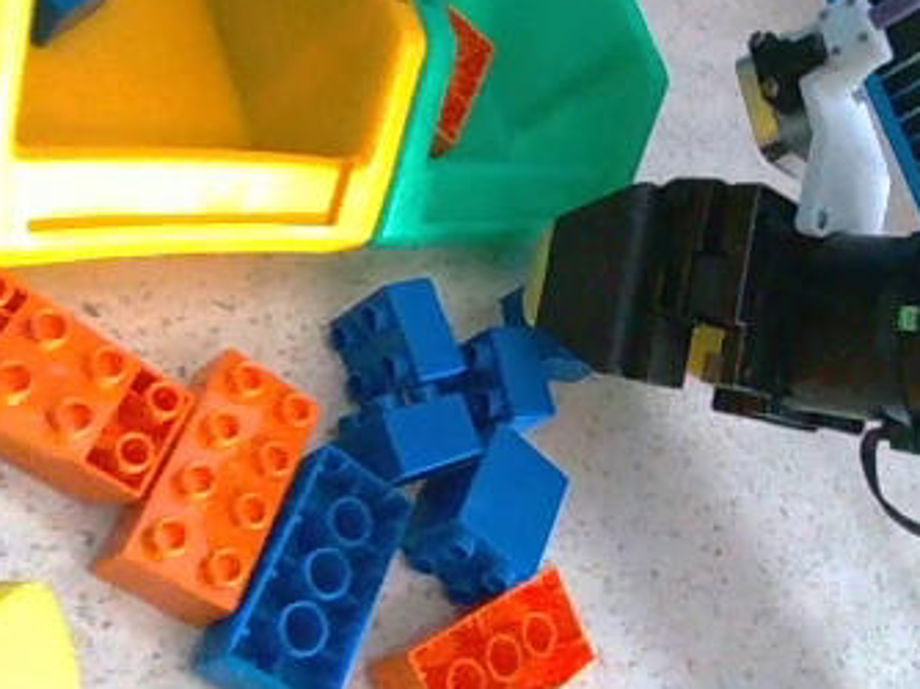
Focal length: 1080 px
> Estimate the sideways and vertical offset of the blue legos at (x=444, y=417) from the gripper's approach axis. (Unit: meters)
The gripper should go 0.045 meters to the left and 0.116 meters down.
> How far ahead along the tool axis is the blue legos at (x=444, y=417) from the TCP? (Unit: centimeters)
That'd be 19.2 centimeters.
